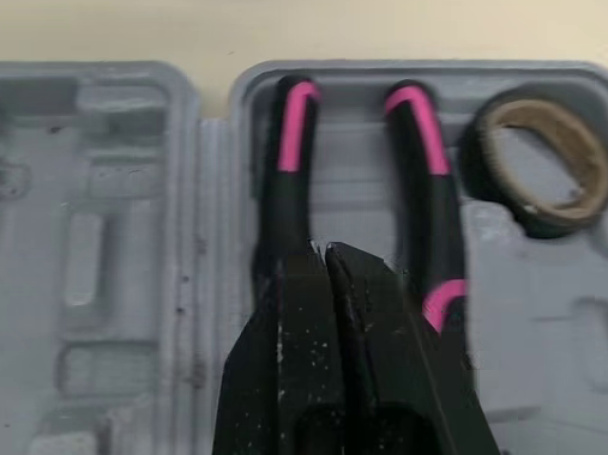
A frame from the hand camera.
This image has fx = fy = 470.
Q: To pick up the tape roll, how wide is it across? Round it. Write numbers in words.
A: four centimetres
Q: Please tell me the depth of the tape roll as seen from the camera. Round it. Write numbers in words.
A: thirteen centimetres
